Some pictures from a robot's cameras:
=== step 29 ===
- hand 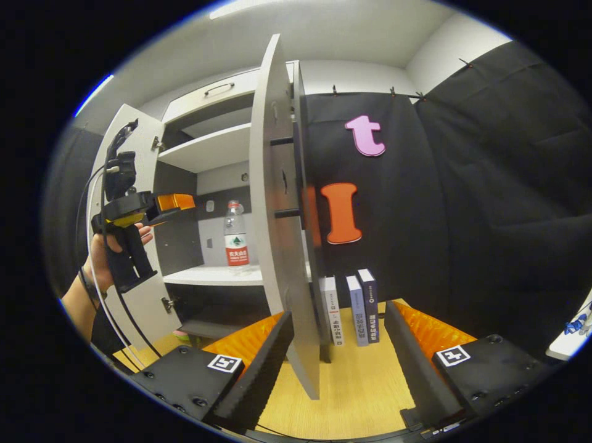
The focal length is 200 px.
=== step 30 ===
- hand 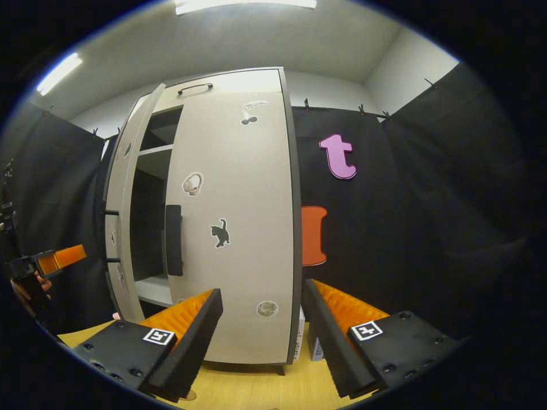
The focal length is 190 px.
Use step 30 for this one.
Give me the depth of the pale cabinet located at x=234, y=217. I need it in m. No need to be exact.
0.33 m.
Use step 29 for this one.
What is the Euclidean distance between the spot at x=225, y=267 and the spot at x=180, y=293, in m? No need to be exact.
0.22 m.
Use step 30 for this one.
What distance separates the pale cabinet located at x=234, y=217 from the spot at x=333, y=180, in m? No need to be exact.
0.64 m.
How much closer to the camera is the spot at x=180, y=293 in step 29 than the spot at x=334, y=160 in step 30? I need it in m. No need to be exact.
0.26 m.
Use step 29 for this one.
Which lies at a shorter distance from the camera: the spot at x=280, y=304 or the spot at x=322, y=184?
The spot at x=280, y=304.
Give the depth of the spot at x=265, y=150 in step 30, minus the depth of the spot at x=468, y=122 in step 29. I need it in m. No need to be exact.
-0.17 m.
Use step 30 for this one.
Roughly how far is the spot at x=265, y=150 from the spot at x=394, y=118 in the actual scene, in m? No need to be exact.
1.03 m.
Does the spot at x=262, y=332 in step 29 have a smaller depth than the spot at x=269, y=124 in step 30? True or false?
True.
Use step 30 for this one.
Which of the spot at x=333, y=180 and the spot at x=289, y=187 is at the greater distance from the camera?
The spot at x=333, y=180.
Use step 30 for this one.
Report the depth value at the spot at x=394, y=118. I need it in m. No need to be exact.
0.82 m.
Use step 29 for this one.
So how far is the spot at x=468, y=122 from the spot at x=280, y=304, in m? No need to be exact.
1.05 m.
